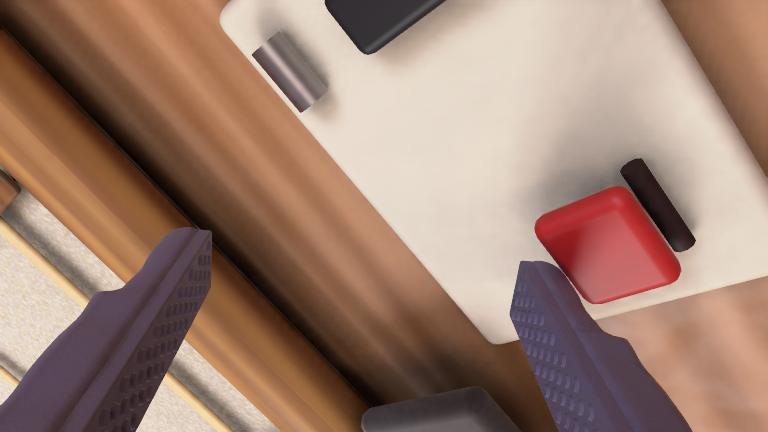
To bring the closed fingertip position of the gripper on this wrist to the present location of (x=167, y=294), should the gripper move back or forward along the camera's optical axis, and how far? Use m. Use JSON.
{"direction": "back", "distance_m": 0.040}

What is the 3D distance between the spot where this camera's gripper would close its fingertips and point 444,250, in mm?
38

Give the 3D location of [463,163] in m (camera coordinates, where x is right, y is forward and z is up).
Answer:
(0.022, 0.174, 0.014)

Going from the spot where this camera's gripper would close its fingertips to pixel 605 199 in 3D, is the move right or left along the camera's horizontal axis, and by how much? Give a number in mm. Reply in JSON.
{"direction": "right", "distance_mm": 56}

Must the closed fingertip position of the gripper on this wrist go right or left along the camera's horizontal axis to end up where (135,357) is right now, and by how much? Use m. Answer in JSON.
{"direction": "left", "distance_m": 0.038}

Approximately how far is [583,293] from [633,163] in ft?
0.116

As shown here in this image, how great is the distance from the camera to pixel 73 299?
0.275 meters

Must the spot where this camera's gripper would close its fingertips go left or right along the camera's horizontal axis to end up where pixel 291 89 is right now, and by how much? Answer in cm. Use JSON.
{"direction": "left", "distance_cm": 2.0}

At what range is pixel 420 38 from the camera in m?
0.156

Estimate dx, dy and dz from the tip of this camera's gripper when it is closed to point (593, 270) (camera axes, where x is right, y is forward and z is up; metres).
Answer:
(0.057, -0.011, 0.002)

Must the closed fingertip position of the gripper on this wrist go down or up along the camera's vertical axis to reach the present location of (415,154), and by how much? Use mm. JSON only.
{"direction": "up", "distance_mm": 33}

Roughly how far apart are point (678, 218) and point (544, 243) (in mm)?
33

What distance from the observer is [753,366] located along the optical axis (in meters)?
0.191

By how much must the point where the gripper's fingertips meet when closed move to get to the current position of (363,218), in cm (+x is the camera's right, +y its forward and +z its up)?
(-0.2, 4.8, 1.4)

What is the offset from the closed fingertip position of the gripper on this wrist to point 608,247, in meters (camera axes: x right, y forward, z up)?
(0.059, -0.017, 0.008)

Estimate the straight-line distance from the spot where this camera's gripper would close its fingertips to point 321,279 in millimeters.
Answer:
79

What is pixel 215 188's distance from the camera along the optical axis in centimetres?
23.5

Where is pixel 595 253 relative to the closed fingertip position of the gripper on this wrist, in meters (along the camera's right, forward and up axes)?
(0.056, -0.014, 0.006)

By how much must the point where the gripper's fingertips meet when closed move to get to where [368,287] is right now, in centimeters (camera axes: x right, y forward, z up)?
(-0.1, 6.9, -1.2)

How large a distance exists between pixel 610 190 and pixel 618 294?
1.16 inches
